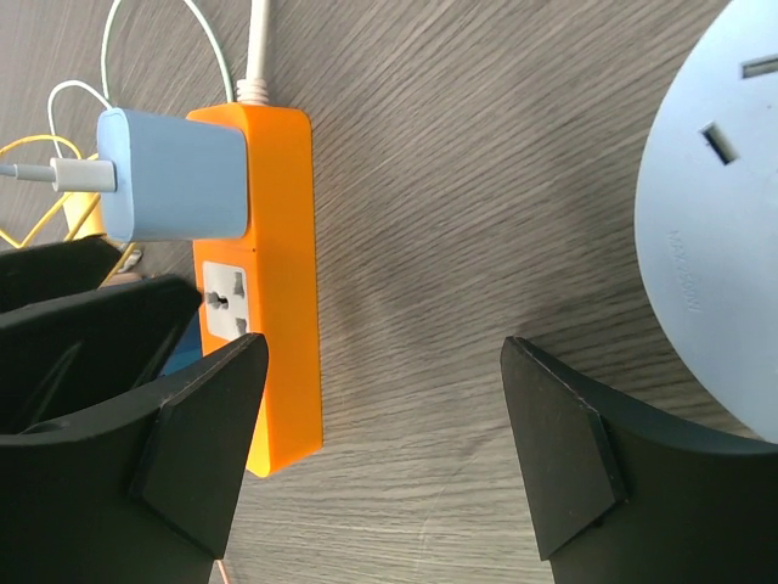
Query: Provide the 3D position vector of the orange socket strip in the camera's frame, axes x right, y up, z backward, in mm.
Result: (-45, 16, -189)
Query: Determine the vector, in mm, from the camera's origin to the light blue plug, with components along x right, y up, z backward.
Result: (-69, 37, -157)
